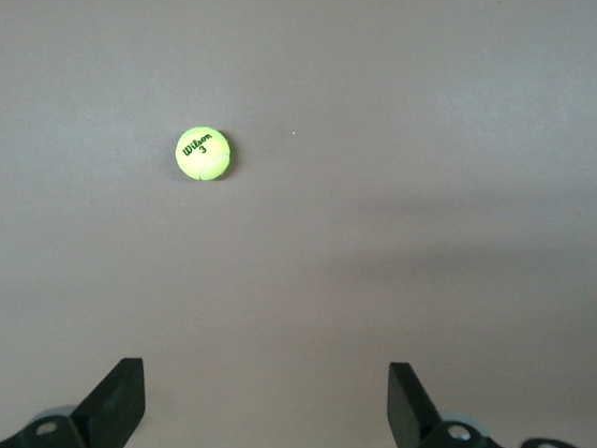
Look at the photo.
Estimate how far point 64,98 lies from point 507,424 in the physical scene. Measure in inches. Just the number.
31.9

camera to point 402,100 distance pls
Measure in inches. Just the number.
22.4

Work out how far point 178,347 is from the camera's viewpoint. Measure in inches. Just the number.
24.1

What distance is point 507,424 from the camera at? Measure in inches. Just the number.
25.3

Tell me if point 306,389 is beyond 40 inches from the camera.
No

depth from camera for point 303,152
Measure in inches. Just the number.
22.6

What's the depth to point 95,123? Measure in inches. Just the number.
22.1

